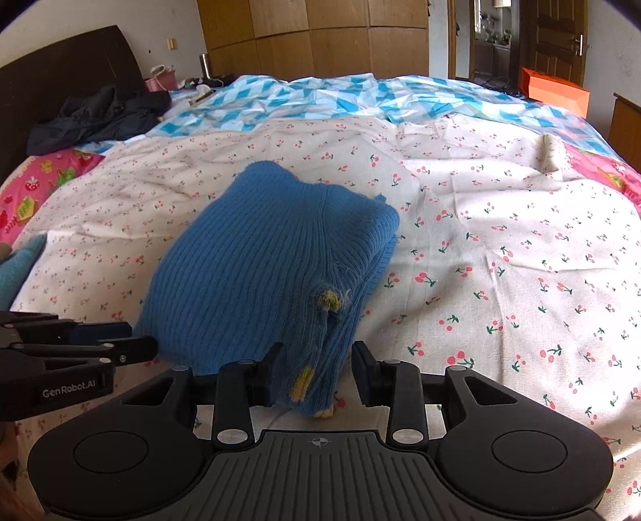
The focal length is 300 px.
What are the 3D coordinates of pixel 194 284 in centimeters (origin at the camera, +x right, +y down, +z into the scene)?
(-9.3, 0.6, 20.7)

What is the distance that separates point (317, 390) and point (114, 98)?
45.48 inches

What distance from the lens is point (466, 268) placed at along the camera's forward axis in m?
0.233

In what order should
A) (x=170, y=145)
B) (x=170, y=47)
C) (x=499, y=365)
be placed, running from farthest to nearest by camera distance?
(x=170, y=47)
(x=170, y=145)
(x=499, y=365)

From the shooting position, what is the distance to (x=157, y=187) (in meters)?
0.425

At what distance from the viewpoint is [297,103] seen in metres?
0.683

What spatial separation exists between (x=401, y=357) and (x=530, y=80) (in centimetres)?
109.0

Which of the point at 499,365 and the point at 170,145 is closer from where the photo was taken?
the point at 499,365

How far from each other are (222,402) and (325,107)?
68.2cm

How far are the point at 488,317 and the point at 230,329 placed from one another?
181 mm

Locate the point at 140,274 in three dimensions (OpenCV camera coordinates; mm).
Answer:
(-201, -2, 290)

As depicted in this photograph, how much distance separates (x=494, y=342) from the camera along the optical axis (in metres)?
0.180

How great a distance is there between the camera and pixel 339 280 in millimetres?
191

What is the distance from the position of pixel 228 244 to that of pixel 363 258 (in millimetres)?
107

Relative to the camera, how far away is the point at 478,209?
290mm

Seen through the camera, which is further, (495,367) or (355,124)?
(355,124)

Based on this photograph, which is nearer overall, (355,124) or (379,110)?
(355,124)

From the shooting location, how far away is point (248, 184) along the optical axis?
306 millimetres

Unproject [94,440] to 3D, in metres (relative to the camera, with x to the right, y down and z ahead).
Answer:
(-0.050, 0.036, 0.044)

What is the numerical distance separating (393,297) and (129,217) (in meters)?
0.389

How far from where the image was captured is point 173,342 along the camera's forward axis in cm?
19.1

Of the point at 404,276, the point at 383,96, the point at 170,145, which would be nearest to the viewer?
the point at 404,276

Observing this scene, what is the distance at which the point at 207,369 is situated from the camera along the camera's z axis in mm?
182
